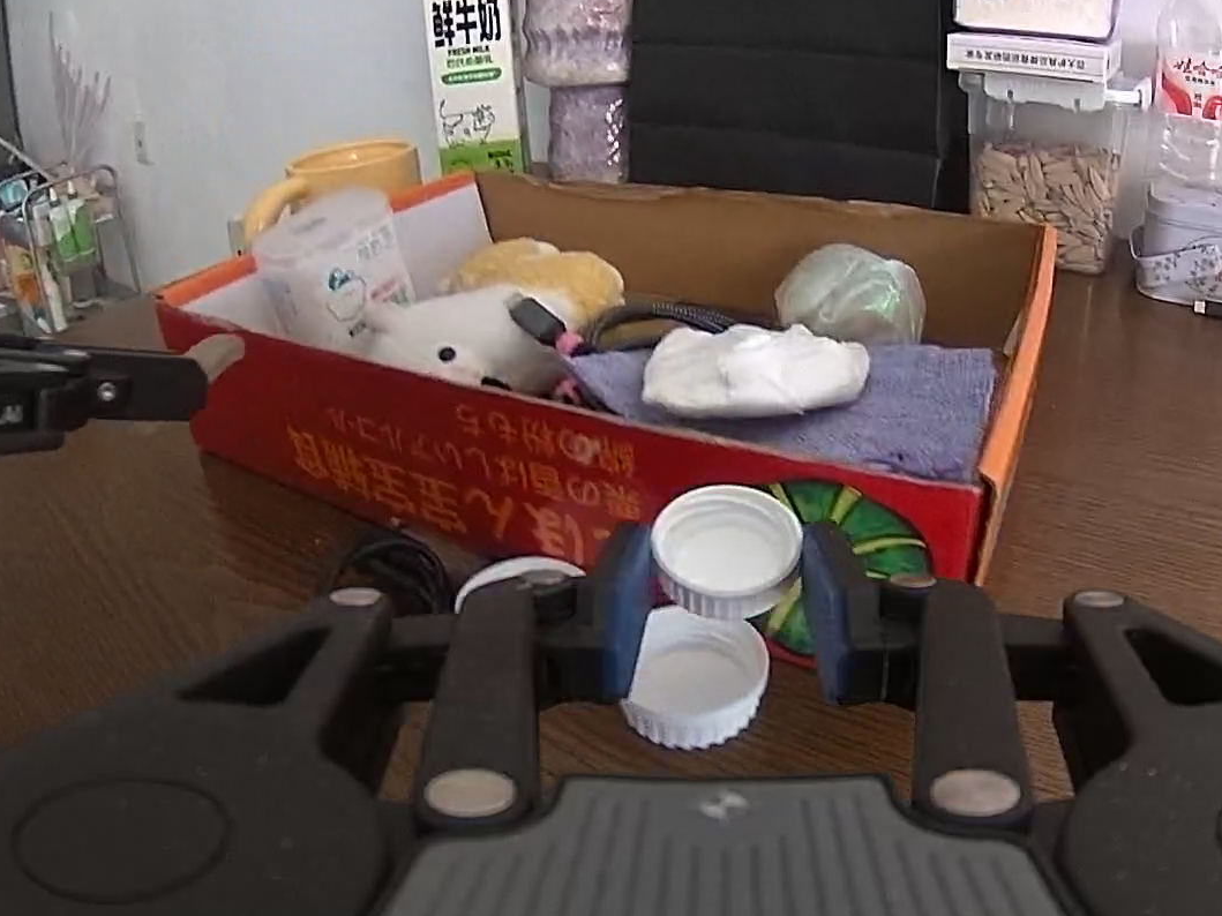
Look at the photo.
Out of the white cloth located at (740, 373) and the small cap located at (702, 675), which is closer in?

The small cap is closer.

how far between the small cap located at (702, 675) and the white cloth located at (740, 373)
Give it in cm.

Estimated: 9.2 centimetres.

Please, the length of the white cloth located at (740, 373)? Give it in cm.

Around 7.4 centimetres long.

